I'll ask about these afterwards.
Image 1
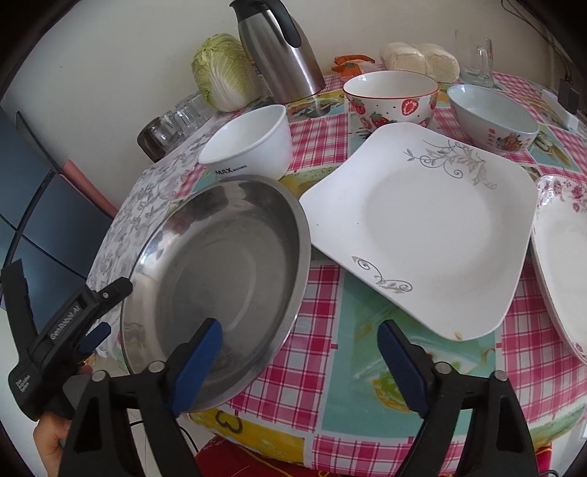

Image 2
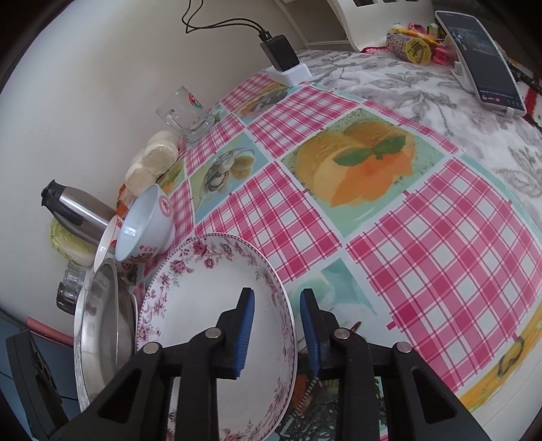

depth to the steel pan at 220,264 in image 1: 8.6 inches.
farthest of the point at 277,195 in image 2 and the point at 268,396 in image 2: The point at 277,195 in image 2.
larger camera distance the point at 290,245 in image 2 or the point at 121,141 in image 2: The point at 121,141 in image 2.
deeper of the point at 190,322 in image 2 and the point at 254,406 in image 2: The point at 190,322 in image 2.
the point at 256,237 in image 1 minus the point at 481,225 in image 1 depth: 3.4 inches.
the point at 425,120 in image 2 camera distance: 5.3 inches.
